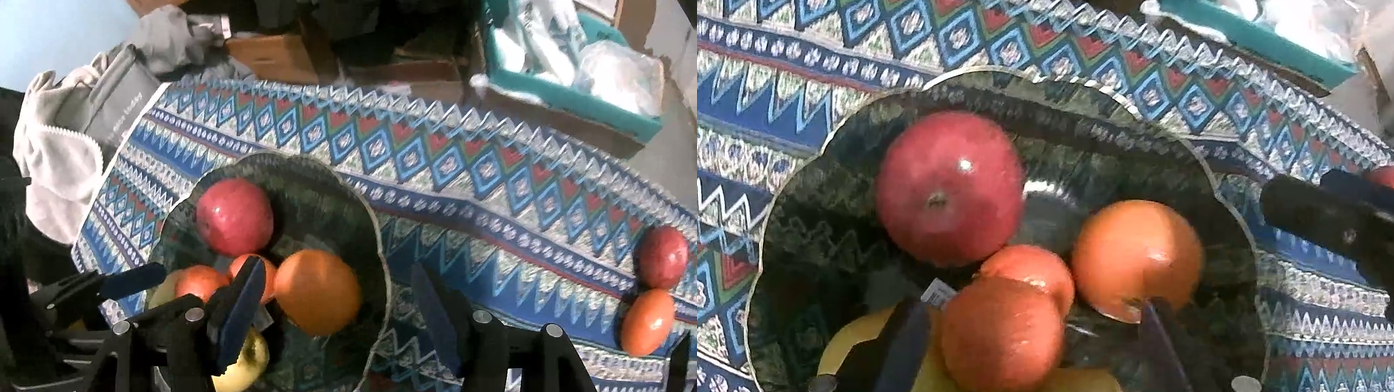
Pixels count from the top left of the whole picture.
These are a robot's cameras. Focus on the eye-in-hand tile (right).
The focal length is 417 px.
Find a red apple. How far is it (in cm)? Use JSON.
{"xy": [950, 189], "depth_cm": 16.7}
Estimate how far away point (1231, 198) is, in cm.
25.6
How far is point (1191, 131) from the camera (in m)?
0.281
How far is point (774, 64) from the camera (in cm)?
22.3
